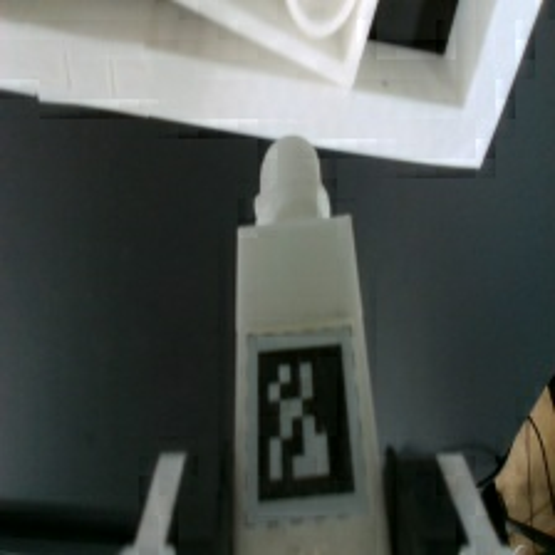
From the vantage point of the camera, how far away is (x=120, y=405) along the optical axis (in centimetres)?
33.7

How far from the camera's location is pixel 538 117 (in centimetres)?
22.9

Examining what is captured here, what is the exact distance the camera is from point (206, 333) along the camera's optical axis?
11.84 inches

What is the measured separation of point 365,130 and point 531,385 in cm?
24.5

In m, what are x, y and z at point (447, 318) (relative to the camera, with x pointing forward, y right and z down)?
(0.301, 0.127, 0.020)

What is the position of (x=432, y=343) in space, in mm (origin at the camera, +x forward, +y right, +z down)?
(313, 120, 32)

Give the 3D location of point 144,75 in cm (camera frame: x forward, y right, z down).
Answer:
(18.0, -6.3, -5.1)

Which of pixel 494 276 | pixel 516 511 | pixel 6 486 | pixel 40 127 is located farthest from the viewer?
pixel 516 511

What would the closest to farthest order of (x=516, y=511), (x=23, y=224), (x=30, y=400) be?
(x=23, y=224) → (x=30, y=400) → (x=516, y=511)

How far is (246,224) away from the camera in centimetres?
25.7

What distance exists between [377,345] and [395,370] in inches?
1.03

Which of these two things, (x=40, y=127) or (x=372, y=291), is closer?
(x=40, y=127)

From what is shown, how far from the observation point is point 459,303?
29.5 centimetres

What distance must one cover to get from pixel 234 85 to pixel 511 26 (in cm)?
12.6

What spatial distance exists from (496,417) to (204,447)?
0.270 m

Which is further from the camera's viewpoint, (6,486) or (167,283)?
(6,486)

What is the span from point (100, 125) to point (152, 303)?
3.41 inches

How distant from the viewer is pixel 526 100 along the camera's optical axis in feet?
0.735

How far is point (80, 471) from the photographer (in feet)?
1.248

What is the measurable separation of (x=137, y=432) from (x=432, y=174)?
275 millimetres

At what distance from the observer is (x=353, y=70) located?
0.181m

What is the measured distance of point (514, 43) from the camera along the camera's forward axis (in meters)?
0.179

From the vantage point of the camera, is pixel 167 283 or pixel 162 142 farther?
pixel 167 283
